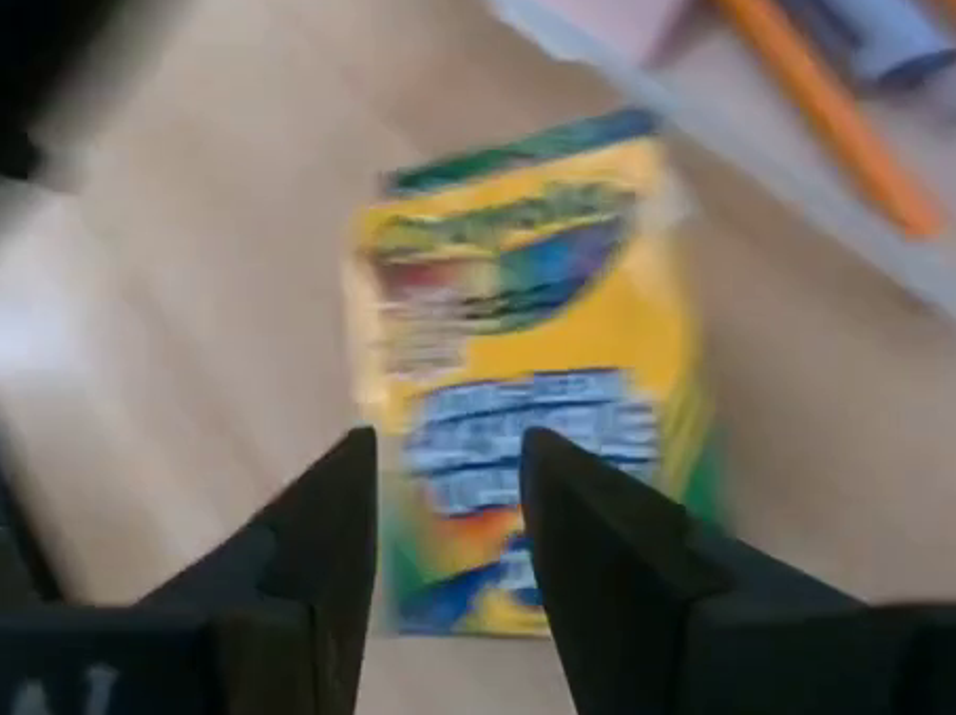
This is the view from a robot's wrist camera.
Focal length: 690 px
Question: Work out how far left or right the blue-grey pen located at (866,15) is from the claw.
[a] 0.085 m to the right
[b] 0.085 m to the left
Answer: a

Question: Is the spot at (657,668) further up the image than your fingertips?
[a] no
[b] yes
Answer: a

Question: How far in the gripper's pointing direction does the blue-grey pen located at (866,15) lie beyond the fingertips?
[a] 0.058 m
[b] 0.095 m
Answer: a

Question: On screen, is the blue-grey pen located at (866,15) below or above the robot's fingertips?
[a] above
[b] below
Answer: a

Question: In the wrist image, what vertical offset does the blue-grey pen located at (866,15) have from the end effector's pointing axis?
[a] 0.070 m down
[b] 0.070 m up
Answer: b

